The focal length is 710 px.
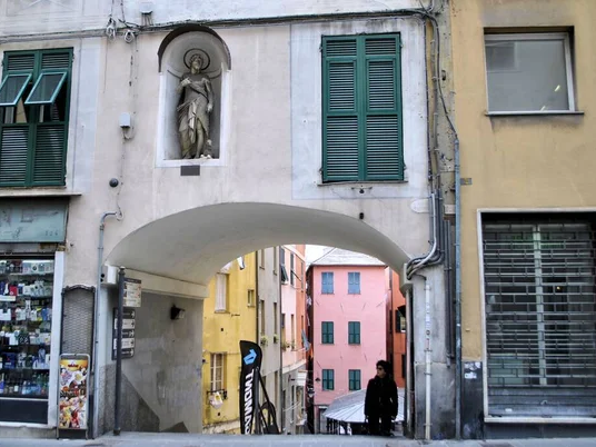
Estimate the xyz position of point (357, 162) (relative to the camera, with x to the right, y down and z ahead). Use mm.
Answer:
(874, -891, 10431)

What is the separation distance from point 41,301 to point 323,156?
4899mm

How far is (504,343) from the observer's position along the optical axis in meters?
9.97

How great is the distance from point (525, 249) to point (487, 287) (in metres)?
0.77

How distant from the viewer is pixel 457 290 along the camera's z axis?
981cm

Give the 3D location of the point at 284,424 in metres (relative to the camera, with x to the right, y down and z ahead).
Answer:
(-0.62, 8.96, 31.63)

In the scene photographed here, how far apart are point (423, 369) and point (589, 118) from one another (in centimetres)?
427

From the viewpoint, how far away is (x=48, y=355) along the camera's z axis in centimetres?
1076

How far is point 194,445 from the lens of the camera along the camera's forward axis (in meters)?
9.93

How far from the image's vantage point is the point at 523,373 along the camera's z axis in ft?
32.5

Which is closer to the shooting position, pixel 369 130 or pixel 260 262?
pixel 369 130

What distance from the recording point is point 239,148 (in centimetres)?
1061

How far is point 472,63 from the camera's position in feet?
34.2

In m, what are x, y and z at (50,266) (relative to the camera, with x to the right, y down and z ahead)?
(-3.83, 0.66, 10.90)

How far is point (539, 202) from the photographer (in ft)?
32.8

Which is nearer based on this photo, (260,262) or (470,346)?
(470,346)

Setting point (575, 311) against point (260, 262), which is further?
point (260, 262)

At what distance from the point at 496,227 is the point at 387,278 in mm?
45202

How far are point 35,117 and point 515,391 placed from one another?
327 inches

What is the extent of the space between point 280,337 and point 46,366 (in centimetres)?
2246

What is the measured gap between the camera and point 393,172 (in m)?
10.4
